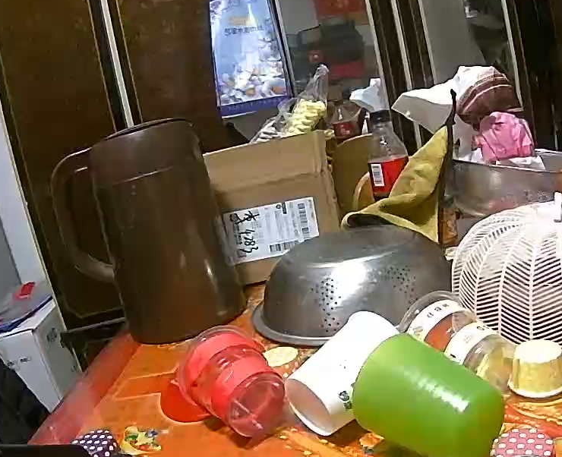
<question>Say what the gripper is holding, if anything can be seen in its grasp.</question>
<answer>nothing visible</answer>
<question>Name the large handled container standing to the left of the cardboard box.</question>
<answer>a brown jug</answer>
<question>Depth reading at the green cup @ x=425, y=400? (Unit: metres)</question>
<answer>About 0.322m.</answer>
<question>Need to know the nearer one: the white cup @ x=335, y=369 or the upturned colander @ x=349, y=282.</question>
<answer>The white cup.</answer>
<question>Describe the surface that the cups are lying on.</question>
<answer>an orange patterned tabletop</answer>
